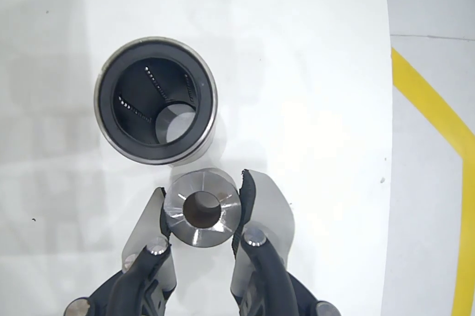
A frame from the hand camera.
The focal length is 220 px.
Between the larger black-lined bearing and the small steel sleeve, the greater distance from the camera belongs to the larger black-lined bearing.
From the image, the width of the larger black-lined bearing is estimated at 2.0 inches.
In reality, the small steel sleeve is 1.4 inches wide.
